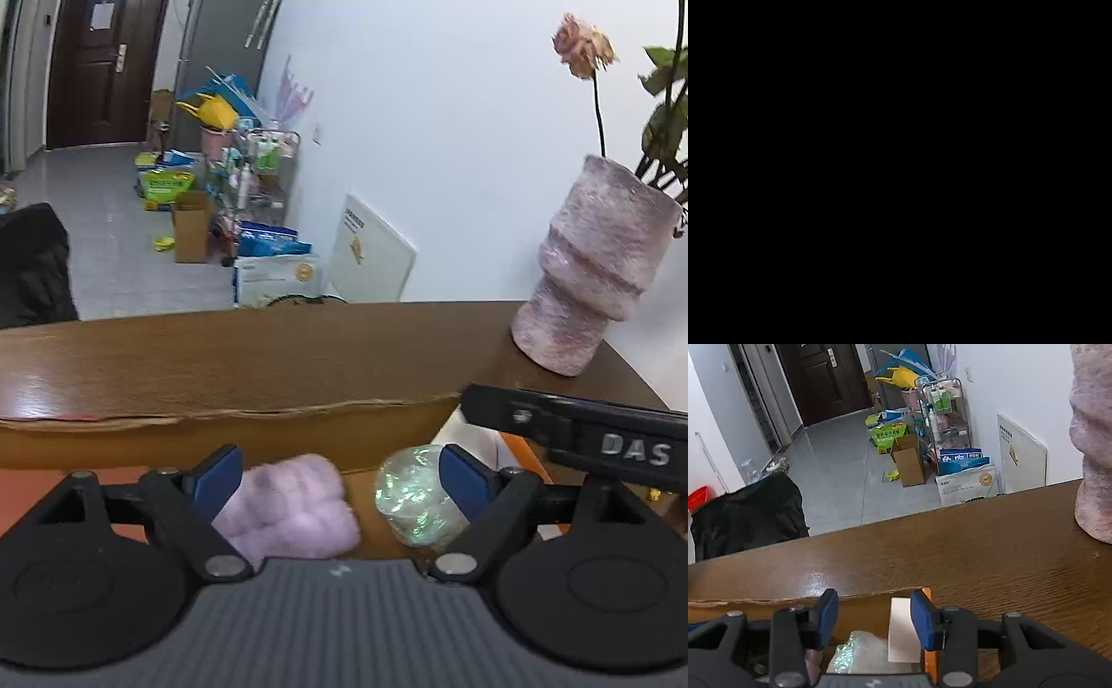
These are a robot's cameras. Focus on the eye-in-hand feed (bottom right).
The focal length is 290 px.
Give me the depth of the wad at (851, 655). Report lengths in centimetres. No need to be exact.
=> 17 cm.
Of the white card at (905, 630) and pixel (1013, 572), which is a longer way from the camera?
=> Pixel (1013, 572).
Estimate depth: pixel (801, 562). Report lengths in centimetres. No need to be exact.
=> 36 cm.
